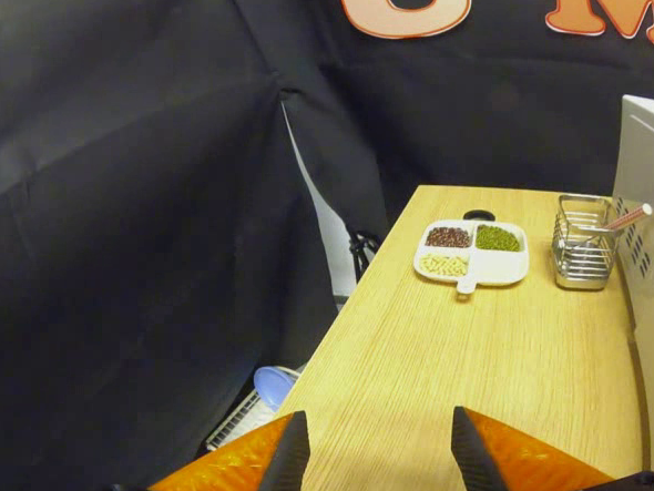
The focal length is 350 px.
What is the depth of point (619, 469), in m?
0.196
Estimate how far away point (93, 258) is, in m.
0.410
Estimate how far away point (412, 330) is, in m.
0.389
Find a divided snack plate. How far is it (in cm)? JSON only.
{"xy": [498, 268], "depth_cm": 43.9}
